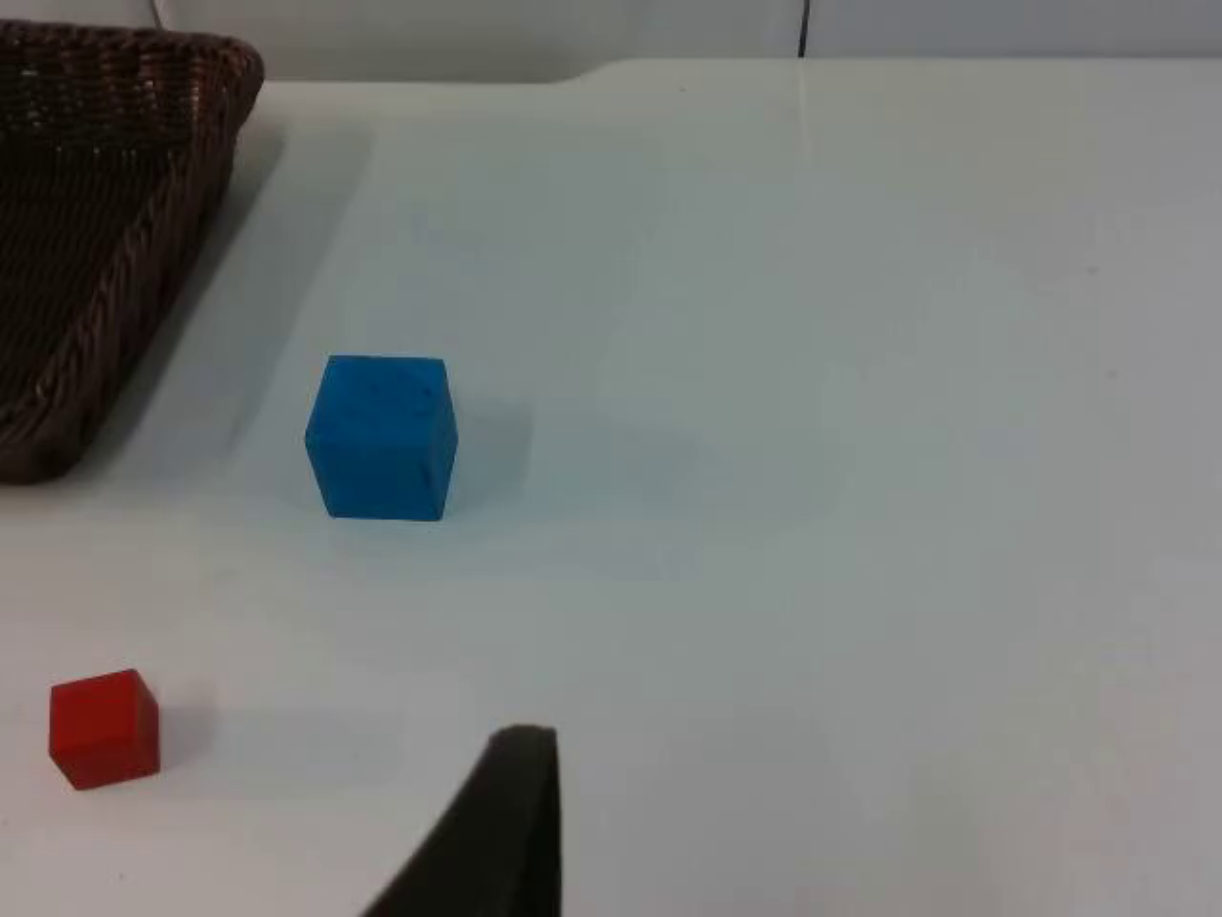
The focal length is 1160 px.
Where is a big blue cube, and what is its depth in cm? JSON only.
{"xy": [384, 440], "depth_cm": 46.3}
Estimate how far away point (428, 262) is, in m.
0.611
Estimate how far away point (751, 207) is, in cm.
63.9
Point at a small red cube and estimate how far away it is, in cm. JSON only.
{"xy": [105, 726], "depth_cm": 40.5}
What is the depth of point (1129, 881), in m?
0.395
